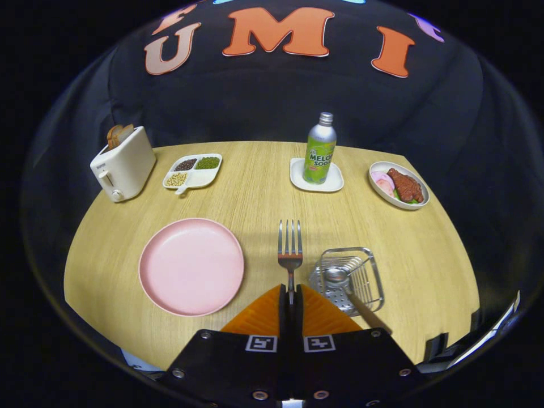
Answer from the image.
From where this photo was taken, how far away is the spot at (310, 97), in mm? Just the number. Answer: 510
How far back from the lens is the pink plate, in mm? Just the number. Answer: 283
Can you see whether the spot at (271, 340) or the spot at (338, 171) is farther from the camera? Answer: spot at (338, 171)
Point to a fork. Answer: (290, 260)
